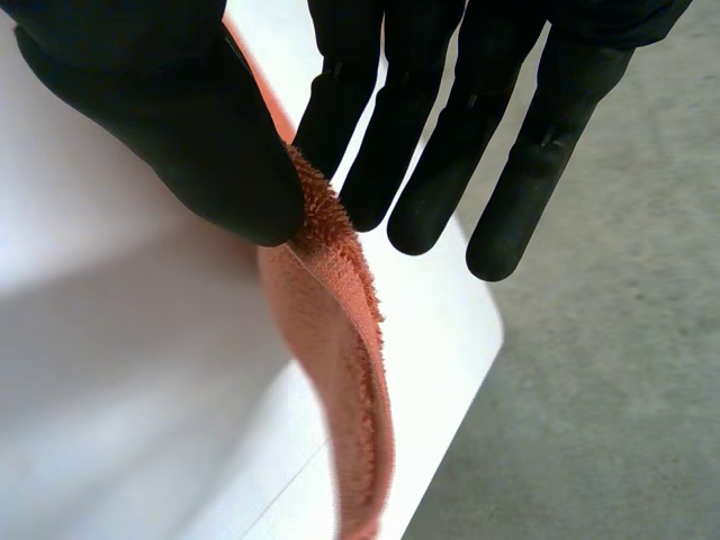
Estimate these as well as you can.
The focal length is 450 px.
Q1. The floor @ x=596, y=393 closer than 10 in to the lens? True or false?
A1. False.

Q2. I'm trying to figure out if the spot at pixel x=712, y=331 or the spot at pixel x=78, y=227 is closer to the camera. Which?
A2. The spot at pixel x=78, y=227, I think.

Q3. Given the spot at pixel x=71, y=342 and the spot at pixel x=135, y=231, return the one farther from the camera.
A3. The spot at pixel x=135, y=231, by depth.

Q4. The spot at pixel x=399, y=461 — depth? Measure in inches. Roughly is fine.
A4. Roughly 18 in.

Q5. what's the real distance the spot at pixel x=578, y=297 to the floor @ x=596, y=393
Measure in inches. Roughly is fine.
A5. roughly 7 in

